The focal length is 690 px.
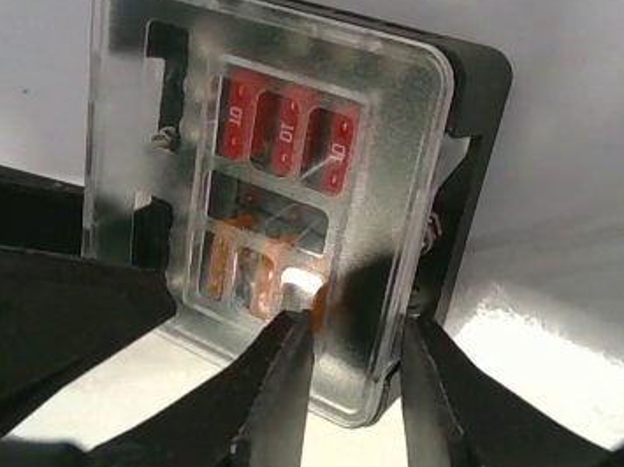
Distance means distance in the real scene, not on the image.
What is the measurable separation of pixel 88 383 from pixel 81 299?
0.11m

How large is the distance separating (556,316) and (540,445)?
87 mm

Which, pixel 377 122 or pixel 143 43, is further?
pixel 143 43

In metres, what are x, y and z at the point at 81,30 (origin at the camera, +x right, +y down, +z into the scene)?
(-0.069, -0.061, 0.214)

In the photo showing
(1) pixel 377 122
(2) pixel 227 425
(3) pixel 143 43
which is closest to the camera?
(2) pixel 227 425

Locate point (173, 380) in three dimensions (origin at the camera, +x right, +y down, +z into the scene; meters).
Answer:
(-0.045, 0.048, 0.229)

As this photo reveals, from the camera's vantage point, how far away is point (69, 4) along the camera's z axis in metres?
0.21

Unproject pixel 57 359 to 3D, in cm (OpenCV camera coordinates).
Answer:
(-5.5, 2.7, 15.3)

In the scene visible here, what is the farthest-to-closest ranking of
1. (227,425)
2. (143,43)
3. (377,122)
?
(143,43)
(377,122)
(227,425)

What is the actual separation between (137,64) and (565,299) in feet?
0.36

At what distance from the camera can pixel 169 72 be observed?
152mm

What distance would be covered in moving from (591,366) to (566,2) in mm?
81

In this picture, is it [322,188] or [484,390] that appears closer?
[484,390]

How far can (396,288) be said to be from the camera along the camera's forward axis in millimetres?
137

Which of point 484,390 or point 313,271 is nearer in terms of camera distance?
point 484,390

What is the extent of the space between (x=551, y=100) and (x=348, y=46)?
1.92 inches

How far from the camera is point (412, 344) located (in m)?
0.12

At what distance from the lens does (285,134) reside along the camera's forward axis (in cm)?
14.2

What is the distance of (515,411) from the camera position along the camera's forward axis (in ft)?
0.29

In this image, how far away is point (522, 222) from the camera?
0.512 feet

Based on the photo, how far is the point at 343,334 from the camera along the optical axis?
147 millimetres

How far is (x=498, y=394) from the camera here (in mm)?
95

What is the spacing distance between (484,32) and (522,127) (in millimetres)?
23
